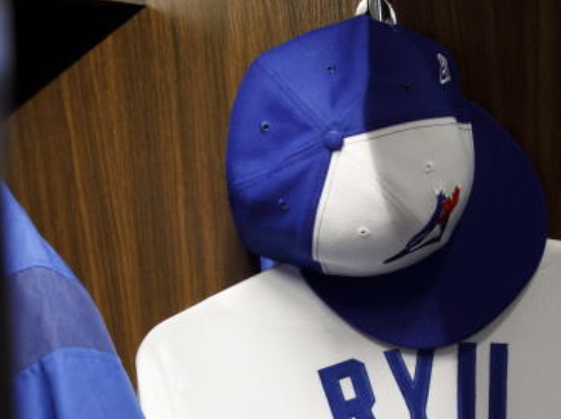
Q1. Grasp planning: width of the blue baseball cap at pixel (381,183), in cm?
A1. 18.1 cm, roughly.

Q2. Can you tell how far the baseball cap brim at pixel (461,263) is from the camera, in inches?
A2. I'd estimate 62.6 in.

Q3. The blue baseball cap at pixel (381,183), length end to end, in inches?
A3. 10.3 in.

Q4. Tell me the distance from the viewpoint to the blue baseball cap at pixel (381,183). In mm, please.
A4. Its depth is about 1518 mm.

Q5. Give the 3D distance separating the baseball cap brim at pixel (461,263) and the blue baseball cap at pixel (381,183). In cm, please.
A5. About 11.0 cm.

